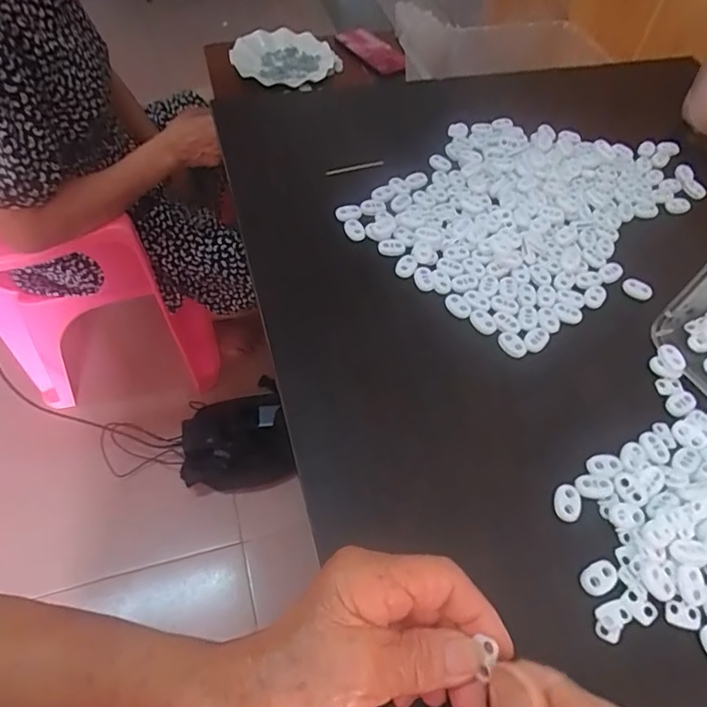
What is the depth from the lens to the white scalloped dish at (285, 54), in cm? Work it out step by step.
Edges: (228, 53), (342, 62)
Real size across the view ≈ 21.4 cm
Apparent size = √((342 − 228)² + (62 − 53)²) = 114 px
Focal length ≈ 540 px
Distance = focal length × real size ÷ apparent size = 540 × 21.4 ÷ 114 = 101.4 cm
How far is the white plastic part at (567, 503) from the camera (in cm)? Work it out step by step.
Edges: (567, 484), (567, 523)
Real size across the view ≈ 2.4 cm
Apparent size = 523 − 484 = 39 px
Distance = focal length × real size ÷ apparent size = 540 × 2.4 ÷ 39 = 33.2 cm
